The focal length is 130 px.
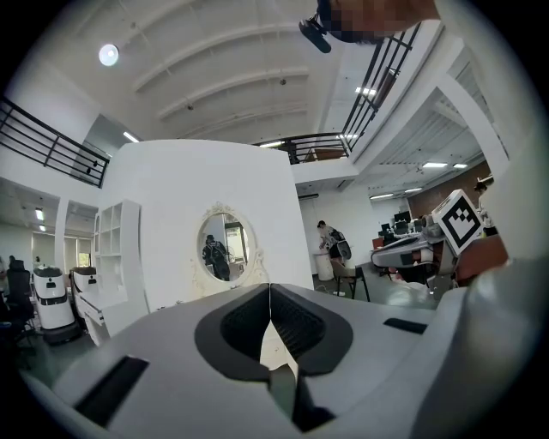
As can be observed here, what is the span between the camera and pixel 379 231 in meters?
3.715

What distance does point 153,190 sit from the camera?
1.189m

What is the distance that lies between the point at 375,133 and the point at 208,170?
2.811 m

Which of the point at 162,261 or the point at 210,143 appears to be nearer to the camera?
the point at 162,261

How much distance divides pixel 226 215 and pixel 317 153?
121.73 inches

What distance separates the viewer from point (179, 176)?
1.191m

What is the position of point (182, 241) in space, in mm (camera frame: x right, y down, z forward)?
(-841, 206, 1062)

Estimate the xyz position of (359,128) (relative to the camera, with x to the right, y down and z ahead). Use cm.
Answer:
(214.8, -224.2, 241.7)

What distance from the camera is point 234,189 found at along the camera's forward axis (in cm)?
110.5

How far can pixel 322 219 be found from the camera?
12.235ft

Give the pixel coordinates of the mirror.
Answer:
(226, 249)

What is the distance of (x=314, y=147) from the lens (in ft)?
10.288

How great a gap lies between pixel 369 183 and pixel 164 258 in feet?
18.103

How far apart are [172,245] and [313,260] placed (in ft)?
11.085

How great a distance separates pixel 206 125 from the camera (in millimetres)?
4059

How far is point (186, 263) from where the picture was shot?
1.039 metres

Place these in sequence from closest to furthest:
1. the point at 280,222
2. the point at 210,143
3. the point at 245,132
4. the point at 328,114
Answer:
1. the point at 280,222
2. the point at 210,143
3. the point at 328,114
4. the point at 245,132

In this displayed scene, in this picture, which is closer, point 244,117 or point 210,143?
point 210,143
